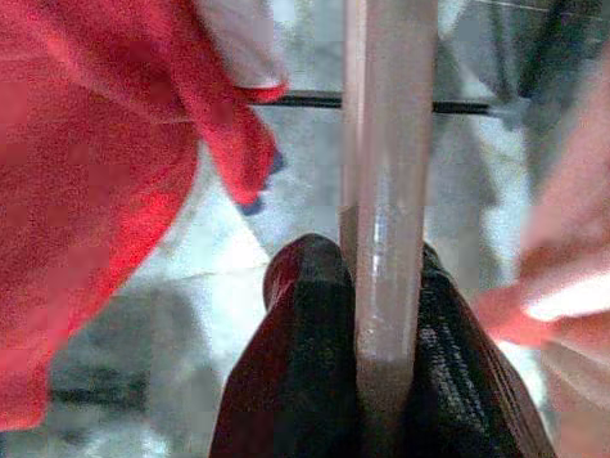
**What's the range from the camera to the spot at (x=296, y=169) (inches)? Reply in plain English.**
It's 32.0 inches away.

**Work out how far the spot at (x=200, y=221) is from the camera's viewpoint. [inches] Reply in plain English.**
Roughly 31.1 inches from the viewpoint.

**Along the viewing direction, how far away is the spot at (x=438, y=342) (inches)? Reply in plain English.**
I'd estimate 2.5 inches.

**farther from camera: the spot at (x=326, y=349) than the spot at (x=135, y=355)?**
no

